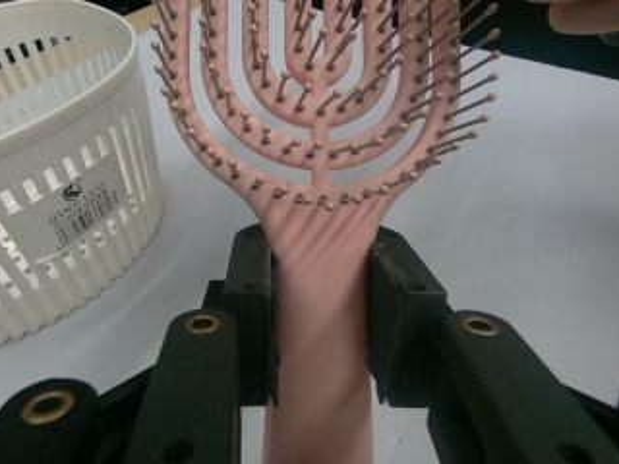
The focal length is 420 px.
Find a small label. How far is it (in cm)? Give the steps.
Location: (55, 221)
Endpoints: (18, 245), (123, 179)
Apparent size = √((123 - 18)² + (245 - 179)²) = 124 px
True size ≈ 4.9 cm
Depth = focal length · true size / apparent size = 420 · 4.9 / 124 = 16.6 cm
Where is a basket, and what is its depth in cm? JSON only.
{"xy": [14, 196], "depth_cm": 14.7}
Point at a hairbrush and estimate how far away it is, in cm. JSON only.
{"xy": [294, 202], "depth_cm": 7.9}
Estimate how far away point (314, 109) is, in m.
0.076
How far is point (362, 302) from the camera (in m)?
0.085
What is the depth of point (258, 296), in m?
0.073
